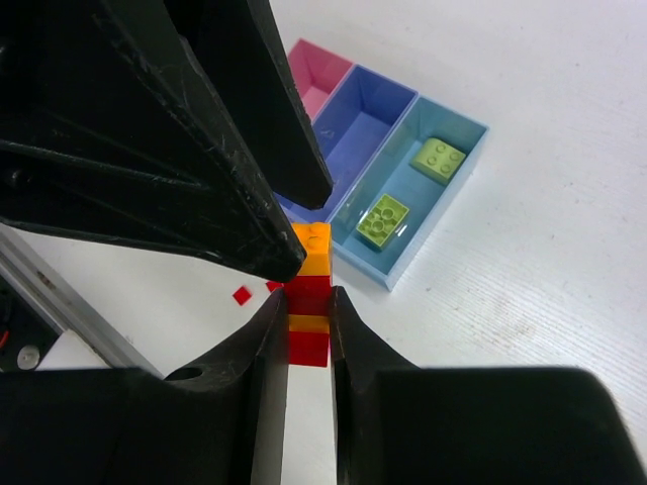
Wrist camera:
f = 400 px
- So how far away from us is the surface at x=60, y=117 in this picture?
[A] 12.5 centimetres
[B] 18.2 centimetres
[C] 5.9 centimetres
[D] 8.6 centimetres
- D
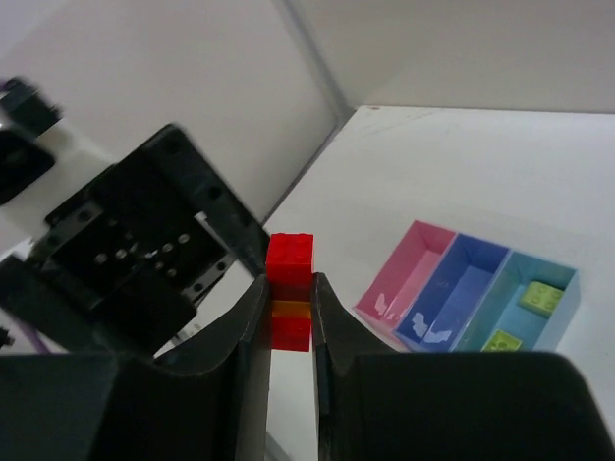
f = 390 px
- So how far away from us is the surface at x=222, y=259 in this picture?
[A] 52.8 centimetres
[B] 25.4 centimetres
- B
